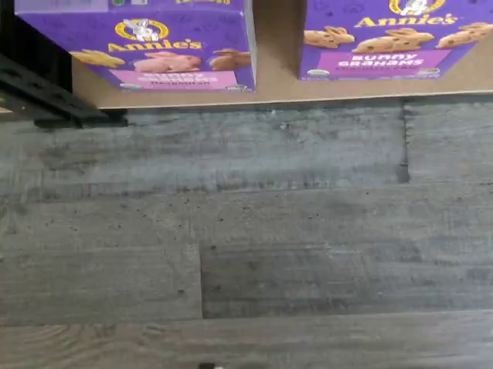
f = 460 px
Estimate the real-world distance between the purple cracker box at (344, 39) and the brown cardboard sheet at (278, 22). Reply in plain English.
It comes to 13.7 centimeters.
